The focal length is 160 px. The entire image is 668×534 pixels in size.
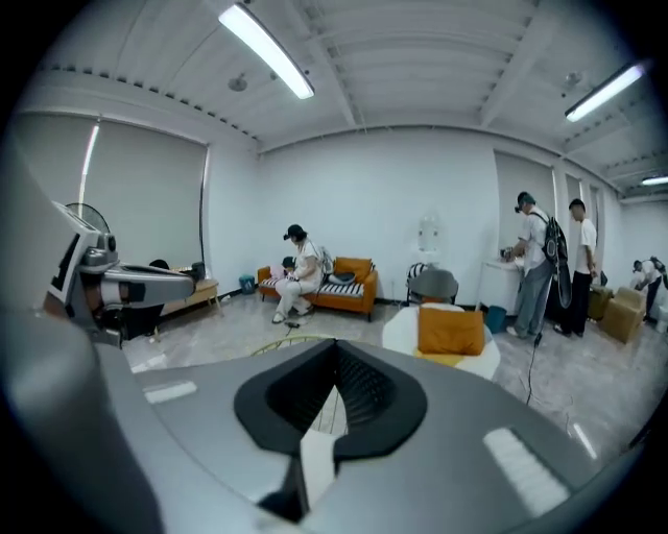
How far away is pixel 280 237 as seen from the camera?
9.252ft

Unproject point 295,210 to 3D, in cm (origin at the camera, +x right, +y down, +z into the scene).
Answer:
(-69.6, -93.3, 263.3)

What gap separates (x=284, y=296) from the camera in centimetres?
178.0

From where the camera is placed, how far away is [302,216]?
102.77 inches

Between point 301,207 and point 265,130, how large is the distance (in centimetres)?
158.6

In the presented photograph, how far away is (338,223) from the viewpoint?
7.971 ft

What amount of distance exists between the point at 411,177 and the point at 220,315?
3276mm

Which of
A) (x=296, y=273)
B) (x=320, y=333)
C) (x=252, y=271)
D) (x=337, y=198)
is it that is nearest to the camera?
(x=320, y=333)

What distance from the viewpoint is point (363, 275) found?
7.163 ft

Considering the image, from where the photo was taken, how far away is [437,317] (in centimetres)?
113.9

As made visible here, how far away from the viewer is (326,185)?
2.396 meters

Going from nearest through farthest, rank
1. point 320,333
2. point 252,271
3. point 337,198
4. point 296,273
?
point 320,333 < point 296,273 < point 337,198 < point 252,271

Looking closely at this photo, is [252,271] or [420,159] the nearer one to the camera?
[420,159]

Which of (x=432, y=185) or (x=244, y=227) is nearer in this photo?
(x=432, y=185)

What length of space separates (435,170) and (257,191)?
3.159 m

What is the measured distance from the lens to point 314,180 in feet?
8.020

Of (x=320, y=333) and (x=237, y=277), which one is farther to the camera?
(x=237, y=277)

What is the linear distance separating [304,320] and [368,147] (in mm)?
2666

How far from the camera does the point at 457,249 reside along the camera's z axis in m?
1.893

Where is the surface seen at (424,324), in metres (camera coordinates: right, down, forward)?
(0.734, 0.512, 1.152)

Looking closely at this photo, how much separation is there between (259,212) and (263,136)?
149.0 cm

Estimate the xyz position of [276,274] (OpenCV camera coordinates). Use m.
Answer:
(-0.949, 0.185, 2.409)

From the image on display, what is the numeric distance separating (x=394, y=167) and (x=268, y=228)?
7.976 ft
